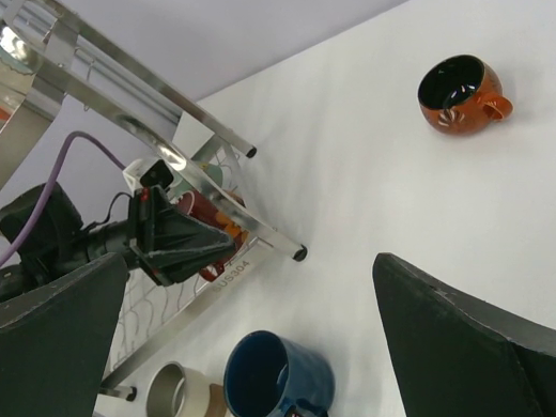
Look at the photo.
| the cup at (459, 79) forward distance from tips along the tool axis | 13.1 inches |
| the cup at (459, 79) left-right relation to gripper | Right |
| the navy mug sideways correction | Right 0.8 inches |
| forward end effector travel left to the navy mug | 3.0 inches |
